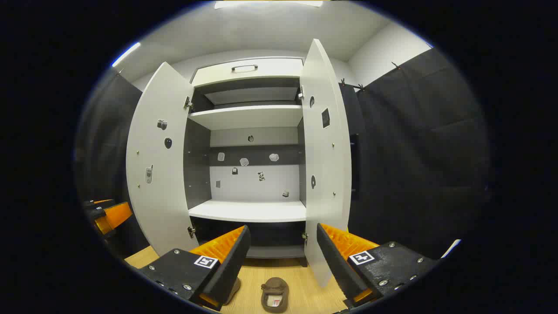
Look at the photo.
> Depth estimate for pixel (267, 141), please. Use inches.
31.2 in
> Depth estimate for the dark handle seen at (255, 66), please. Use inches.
18.8 in
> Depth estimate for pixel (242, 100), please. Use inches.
29.0 in
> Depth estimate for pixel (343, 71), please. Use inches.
66.9 in
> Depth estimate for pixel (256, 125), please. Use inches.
29.4 in
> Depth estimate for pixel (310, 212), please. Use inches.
16.5 in
